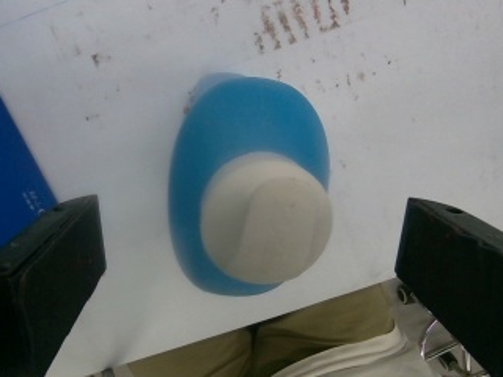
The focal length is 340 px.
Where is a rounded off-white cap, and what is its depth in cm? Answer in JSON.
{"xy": [264, 225], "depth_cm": 7.5}
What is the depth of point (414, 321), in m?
1.063
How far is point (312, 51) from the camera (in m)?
0.256
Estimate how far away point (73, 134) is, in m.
0.261
